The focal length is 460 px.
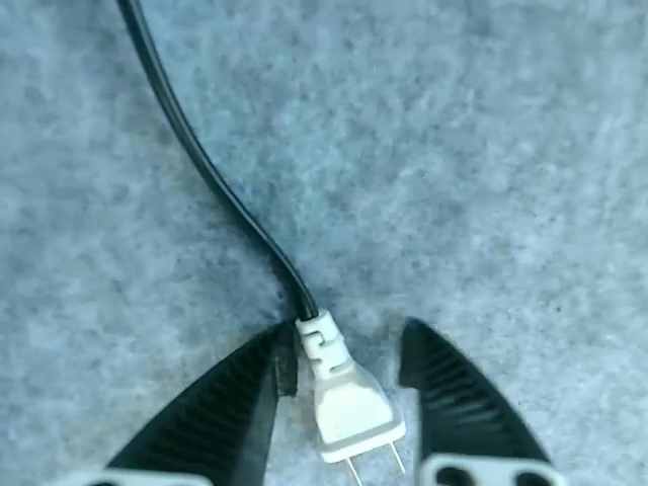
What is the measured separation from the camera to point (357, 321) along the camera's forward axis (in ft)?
0.394

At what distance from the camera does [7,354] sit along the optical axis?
0.342 feet

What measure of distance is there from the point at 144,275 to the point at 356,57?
6.8 cm

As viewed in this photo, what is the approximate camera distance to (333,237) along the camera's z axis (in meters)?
0.111

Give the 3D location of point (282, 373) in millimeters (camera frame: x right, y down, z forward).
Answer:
(-12, 31, 109)

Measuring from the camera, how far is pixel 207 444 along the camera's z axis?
0.083m

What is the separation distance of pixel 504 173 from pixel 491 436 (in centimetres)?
6.2

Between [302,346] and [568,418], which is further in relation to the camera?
[568,418]

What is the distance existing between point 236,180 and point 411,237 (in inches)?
1.77

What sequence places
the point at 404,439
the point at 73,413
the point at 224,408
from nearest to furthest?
the point at 224,408 < the point at 73,413 < the point at 404,439

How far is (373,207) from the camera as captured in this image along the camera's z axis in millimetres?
110

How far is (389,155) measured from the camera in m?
0.106

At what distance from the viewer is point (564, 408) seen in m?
0.148

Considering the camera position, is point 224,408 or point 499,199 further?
point 499,199

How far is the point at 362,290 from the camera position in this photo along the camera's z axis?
0.385 ft

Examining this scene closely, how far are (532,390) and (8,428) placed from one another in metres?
0.144

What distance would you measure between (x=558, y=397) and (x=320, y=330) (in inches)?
3.44

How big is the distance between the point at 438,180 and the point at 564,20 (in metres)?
0.045

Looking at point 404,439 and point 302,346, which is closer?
point 302,346

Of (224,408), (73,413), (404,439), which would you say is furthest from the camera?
(404,439)

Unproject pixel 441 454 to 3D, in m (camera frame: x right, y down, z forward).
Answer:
(0.019, 0.037, 0.080)

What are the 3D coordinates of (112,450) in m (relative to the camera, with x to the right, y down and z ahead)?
(-0.058, 0.054, 0.120)

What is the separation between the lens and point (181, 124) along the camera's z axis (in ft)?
0.306
